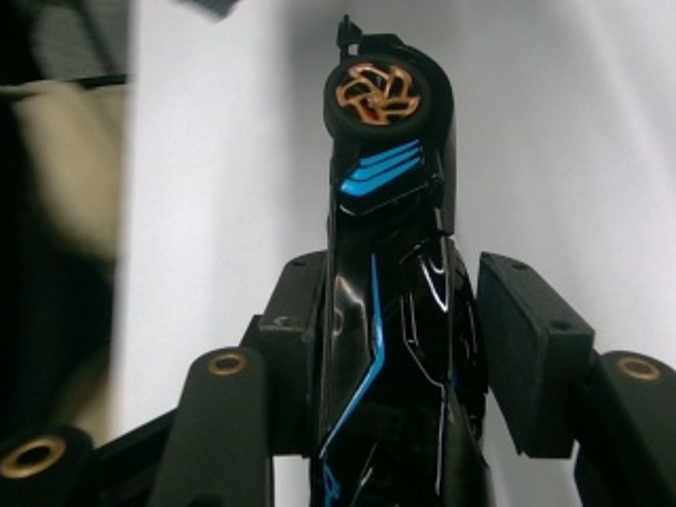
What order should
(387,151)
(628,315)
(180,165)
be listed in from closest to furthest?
(387,151) → (628,315) → (180,165)

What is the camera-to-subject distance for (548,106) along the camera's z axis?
17.3 centimetres

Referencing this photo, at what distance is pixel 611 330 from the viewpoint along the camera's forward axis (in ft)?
0.457

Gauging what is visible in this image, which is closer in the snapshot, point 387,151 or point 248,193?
point 387,151

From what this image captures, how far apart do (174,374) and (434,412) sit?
0.091 meters

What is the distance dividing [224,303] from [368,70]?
8.7cm

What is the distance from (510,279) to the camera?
85 mm

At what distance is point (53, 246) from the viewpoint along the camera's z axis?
0.258 m

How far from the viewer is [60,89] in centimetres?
29.1

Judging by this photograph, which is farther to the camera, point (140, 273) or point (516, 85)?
point (516, 85)

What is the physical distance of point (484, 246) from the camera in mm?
151

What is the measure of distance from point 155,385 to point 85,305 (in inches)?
5.57

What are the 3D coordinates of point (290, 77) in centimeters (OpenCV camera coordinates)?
(-1.8, -6.9, 17.9)

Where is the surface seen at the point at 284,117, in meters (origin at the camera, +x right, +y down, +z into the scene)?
(-0.020, -0.051, 0.172)

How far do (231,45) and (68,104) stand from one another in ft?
0.514

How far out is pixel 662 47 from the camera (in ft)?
0.605

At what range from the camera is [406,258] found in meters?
0.079
